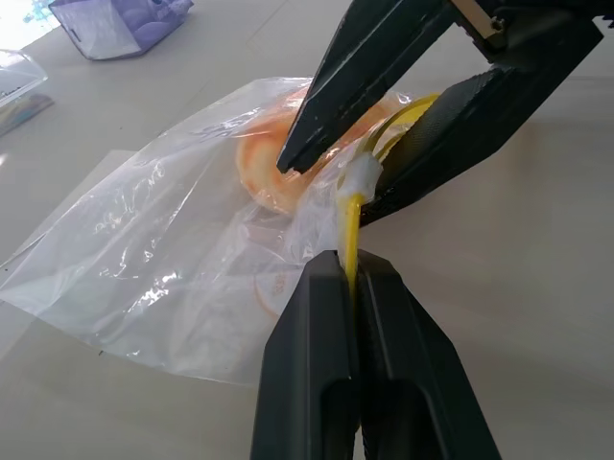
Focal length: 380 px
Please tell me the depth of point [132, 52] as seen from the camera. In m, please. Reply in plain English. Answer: Its depth is about 0.400 metres.
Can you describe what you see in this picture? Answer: Dark gripper jaws hold a yellow strip near a clear plastic bag with round, pale orange contents, on a light surface with a purple and white package in the background.
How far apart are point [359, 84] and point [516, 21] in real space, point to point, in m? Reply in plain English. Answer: 0.042 metres or so.
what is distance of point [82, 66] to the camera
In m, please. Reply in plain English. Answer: Roughly 0.434 metres.
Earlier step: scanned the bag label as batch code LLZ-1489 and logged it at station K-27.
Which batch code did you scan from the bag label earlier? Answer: The batch code I scanned was LLZ-1489.
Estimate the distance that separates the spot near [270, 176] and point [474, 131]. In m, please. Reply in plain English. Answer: That's roughly 0.087 metres.
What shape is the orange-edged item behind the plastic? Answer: It looks round, like a disc.
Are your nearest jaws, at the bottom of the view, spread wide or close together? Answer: Close together
